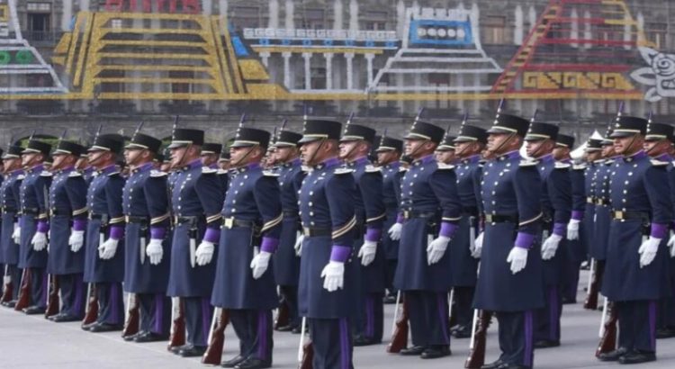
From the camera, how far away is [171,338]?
11.4 meters

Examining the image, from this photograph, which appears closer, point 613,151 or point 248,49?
point 613,151

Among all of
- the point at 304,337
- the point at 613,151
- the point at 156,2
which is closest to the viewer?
the point at 304,337

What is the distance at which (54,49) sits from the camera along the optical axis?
45.5 metres

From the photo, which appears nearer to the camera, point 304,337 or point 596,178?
point 304,337

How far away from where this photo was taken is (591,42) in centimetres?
5303

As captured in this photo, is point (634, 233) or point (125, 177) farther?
point (125, 177)

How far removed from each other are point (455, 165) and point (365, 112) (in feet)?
120

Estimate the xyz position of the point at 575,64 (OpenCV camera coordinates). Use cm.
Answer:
(893, -451, 5278)

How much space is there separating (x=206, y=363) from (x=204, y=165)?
333 cm

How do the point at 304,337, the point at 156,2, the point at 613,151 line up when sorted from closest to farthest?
the point at 304,337, the point at 613,151, the point at 156,2

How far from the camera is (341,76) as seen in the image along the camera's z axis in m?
49.2

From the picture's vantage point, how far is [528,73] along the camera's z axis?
2047 inches

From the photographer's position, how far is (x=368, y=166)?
1150 centimetres

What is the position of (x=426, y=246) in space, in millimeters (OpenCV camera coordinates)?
(682, 475, 10828)

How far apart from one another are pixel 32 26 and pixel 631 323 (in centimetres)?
3787

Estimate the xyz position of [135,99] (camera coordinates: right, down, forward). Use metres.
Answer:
(-6.59, -2.77, 45.84)

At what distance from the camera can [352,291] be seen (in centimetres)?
924

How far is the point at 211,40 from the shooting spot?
153ft

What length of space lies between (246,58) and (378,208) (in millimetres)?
36373

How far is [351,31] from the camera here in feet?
163

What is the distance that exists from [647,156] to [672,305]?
2.12m

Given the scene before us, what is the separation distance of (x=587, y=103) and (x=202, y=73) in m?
15.2
